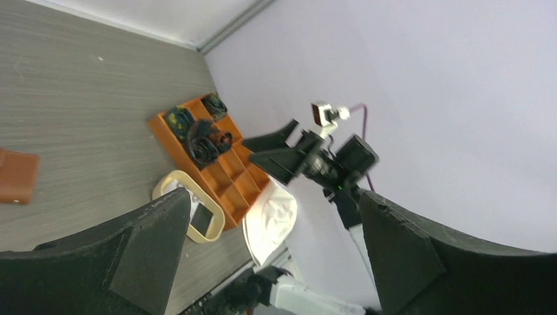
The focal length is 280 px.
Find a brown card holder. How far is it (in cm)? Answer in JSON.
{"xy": [18, 163], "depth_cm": 43.8}
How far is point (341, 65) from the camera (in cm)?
82.8
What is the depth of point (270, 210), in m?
0.903
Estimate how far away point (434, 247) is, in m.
0.077
